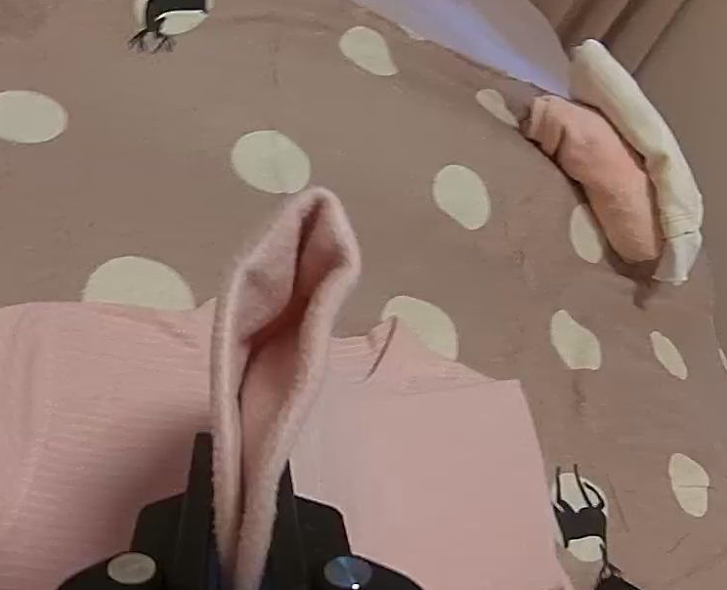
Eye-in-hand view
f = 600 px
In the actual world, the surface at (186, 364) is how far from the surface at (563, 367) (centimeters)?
Looks like 34.2 cm.

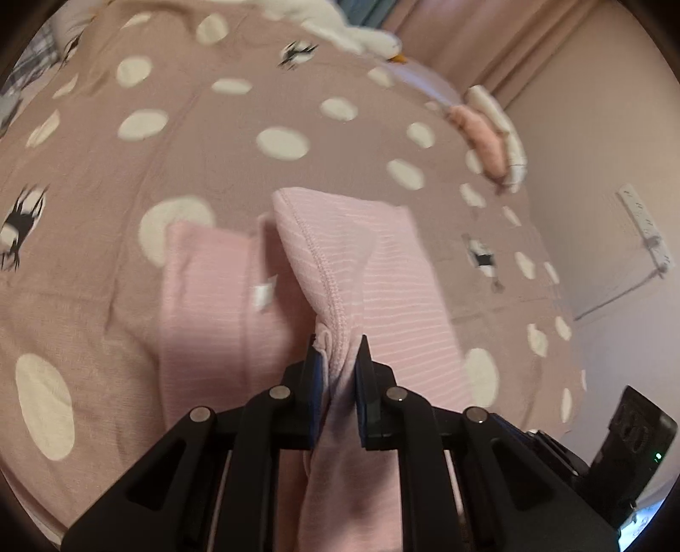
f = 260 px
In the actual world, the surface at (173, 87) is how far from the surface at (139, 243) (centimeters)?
Looks like 31.6 cm.

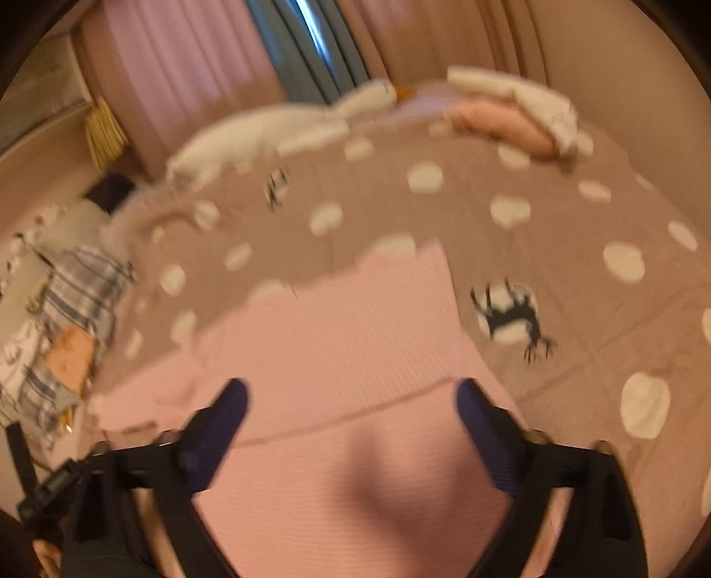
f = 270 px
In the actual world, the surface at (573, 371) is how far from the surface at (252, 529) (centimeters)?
Looks like 33.0 cm.

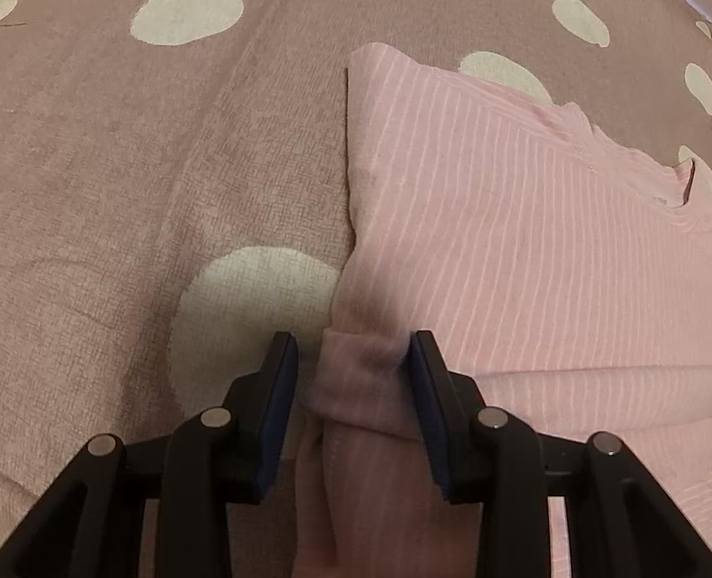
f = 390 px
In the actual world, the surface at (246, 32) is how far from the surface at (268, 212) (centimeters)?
Looks like 11.4 cm.

